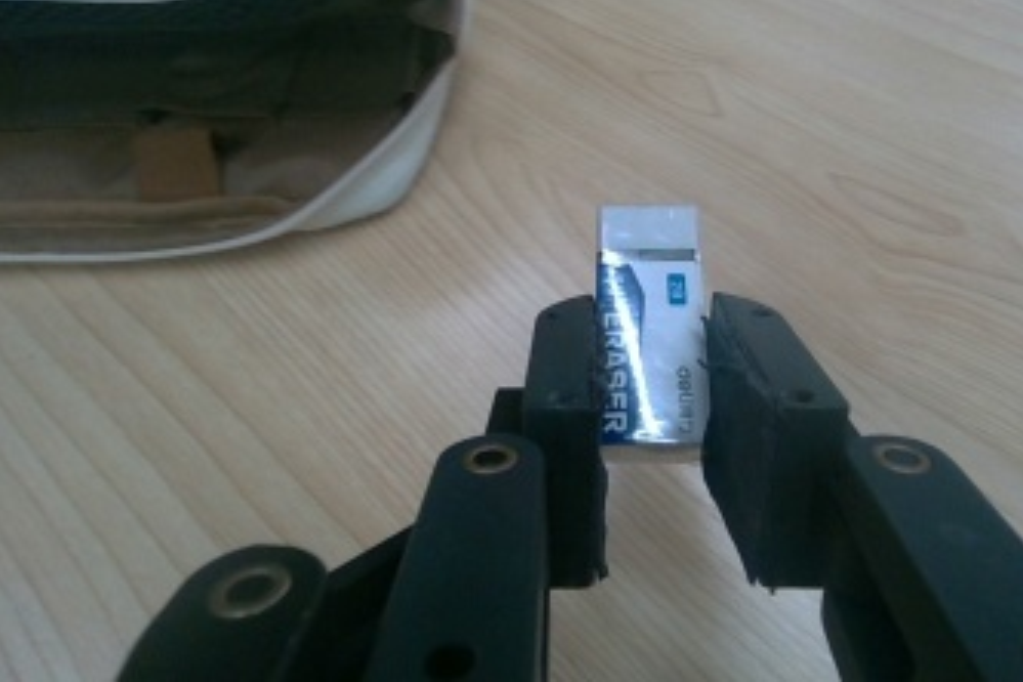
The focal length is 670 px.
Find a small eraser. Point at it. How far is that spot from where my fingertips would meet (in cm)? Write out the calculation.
Where the fingertips would meet: pixel (647, 351), depth ~ 11.2 cm
Small eraser: pixel (649, 348), depth ~ 9.0 cm
Ahead = object depth - fingertip depth = 9.0 - 11.2 = -2.2 cm
Right of the fingertips ~ -0.1 cm
Down from the fingertips ~ -0.2 cm
Total distance = sqrt(ahead**2 + right**2 + down**2) = sqrt((-2.2)**2 + (-0.1)**2 + (-0.2)**2) = 2.2 cm
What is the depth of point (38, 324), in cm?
18.3
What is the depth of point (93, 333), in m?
0.18
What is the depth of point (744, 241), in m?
0.18
